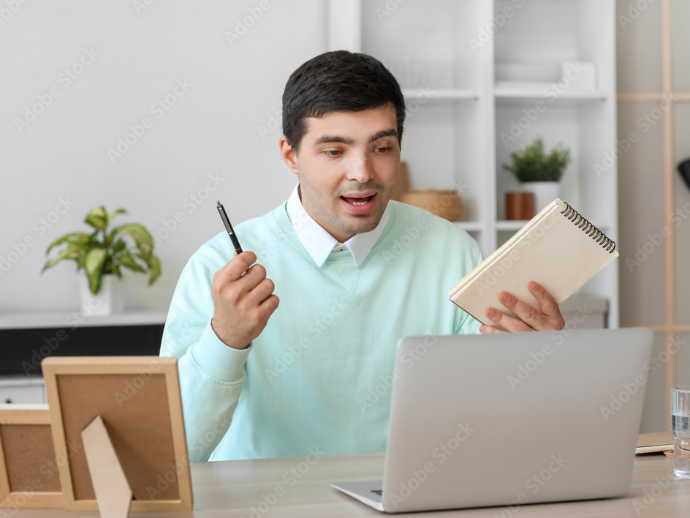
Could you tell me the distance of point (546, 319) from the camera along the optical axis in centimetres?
129

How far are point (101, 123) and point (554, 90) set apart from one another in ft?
6.03

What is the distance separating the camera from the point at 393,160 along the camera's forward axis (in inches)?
60.5

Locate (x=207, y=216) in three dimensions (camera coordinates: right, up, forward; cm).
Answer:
(-56, 17, 287)

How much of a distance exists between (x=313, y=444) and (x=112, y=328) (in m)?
1.45

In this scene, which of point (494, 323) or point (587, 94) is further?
point (587, 94)

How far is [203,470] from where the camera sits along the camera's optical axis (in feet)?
3.77

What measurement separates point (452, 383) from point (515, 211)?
216 cm

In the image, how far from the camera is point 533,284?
1255 millimetres

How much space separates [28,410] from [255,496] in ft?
1.09

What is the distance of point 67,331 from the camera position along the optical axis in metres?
2.56

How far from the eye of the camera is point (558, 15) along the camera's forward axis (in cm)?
313

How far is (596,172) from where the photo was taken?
3003 mm

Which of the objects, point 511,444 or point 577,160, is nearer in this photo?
point 511,444

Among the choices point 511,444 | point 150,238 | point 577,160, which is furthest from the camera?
point 577,160

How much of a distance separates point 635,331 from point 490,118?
199 centimetres

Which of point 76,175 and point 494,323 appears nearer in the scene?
point 494,323

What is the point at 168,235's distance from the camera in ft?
9.33

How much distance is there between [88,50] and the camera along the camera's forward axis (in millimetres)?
2769

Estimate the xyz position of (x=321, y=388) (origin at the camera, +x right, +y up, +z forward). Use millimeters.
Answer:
(-50, -283, 1534)

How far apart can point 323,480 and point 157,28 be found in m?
2.27

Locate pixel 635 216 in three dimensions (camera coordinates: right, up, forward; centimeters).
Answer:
(131, 19, 317)

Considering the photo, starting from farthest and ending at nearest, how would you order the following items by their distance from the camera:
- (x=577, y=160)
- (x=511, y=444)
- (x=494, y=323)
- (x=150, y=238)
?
(x=577, y=160) > (x=150, y=238) > (x=494, y=323) > (x=511, y=444)
